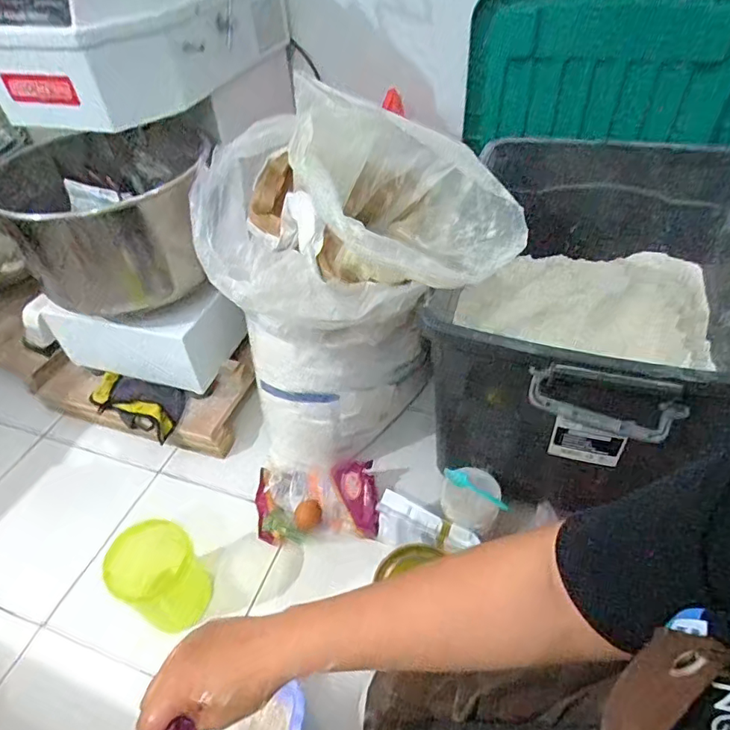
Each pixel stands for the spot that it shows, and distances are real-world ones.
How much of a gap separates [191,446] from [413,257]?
655 mm

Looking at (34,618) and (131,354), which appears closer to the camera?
(34,618)

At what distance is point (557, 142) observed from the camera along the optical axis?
3.426 ft

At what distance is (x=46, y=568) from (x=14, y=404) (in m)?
0.415

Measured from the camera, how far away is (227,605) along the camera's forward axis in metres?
0.793

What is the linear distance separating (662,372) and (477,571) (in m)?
0.330

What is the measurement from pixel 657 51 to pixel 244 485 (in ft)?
3.277

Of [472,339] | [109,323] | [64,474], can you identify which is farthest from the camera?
[64,474]

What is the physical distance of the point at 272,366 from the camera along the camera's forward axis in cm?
83.7

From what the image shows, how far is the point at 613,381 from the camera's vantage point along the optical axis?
1.845 ft

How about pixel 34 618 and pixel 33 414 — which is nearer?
pixel 34 618

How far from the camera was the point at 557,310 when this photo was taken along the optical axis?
3.153 feet

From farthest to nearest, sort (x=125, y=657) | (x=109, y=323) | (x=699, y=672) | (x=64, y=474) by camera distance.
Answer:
1. (x=64, y=474)
2. (x=109, y=323)
3. (x=125, y=657)
4. (x=699, y=672)

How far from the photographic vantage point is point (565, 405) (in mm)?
600

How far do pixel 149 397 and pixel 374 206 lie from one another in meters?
0.585

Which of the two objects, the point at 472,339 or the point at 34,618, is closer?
the point at 472,339

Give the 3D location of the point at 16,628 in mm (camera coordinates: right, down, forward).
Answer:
(-540, 408, 779)

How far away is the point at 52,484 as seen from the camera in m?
0.978

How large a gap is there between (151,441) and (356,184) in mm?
655

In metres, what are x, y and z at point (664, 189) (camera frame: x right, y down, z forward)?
(0.609, -0.357, 1.021)

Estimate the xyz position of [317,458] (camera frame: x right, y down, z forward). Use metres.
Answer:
(-0.086, 0.170, 0.911)

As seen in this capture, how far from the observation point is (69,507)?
3.091ft

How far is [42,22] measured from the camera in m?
0.662
